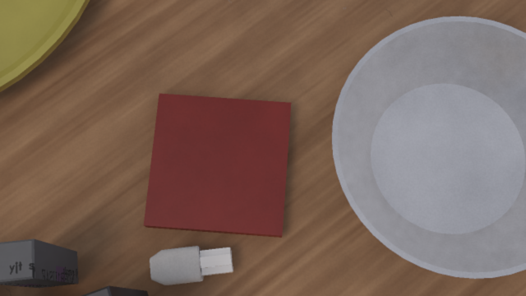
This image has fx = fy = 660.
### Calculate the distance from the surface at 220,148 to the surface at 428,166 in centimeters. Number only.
10.5

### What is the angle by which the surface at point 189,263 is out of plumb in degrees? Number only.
90

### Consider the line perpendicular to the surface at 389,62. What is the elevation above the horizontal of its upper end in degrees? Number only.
32

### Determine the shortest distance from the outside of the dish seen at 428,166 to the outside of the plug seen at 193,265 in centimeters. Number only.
6.3

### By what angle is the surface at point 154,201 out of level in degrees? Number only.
0

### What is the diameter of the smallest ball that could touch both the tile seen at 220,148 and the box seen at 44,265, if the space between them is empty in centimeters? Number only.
3.6

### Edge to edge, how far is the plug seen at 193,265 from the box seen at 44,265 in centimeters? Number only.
3.7

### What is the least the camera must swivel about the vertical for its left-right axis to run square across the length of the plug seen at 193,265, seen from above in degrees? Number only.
85

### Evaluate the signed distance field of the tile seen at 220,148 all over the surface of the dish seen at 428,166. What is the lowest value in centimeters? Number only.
3.0

